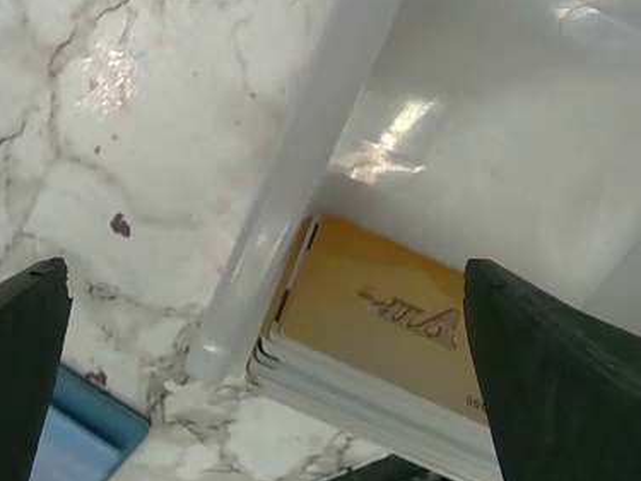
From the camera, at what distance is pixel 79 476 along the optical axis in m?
0.299

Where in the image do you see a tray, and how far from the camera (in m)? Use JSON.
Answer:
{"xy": [371, 0], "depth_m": 0.116}

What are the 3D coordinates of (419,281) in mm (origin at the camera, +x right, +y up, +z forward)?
(31, -13, 218)

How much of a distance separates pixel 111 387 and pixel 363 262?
138 millimetres

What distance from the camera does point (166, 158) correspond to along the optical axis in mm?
227

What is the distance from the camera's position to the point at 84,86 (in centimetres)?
21.8

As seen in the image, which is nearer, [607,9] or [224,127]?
[607,9]

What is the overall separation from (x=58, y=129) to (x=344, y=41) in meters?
0.144

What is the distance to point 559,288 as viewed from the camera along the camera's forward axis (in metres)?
0.227

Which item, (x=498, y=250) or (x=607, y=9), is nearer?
(x=607, y=9)

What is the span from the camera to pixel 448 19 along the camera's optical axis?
18.9cm

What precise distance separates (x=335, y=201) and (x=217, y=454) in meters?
0.138

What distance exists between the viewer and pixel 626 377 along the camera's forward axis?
86mm

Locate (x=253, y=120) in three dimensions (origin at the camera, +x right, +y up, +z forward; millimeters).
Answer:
(-22, 39, 215)

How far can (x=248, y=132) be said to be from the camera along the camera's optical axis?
21.7 cm

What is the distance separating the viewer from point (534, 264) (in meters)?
0.225

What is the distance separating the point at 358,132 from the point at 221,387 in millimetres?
126

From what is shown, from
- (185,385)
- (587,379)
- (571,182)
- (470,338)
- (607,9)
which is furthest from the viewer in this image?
(185,385)
